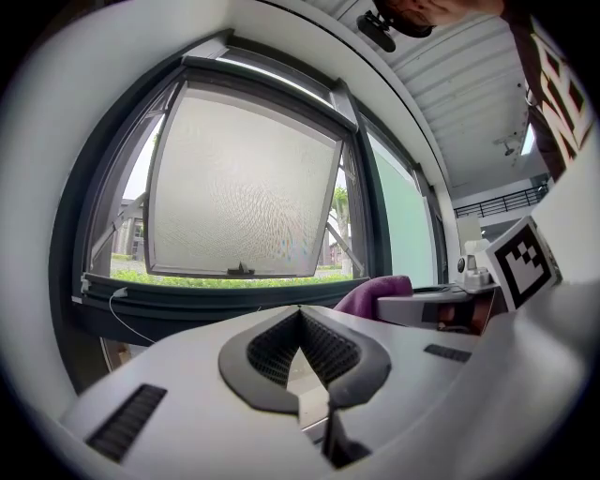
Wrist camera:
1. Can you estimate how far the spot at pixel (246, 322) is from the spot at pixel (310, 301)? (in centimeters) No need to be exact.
About 26 centimeters apart.
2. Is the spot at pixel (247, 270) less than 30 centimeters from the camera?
No.
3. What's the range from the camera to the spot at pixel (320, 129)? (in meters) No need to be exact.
That's 0.58 meters.
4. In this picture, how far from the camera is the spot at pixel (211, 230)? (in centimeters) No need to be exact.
50 centimeters or so.
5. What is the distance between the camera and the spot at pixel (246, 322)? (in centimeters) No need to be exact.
Depth: 8 centimeters.
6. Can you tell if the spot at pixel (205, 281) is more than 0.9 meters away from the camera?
No.
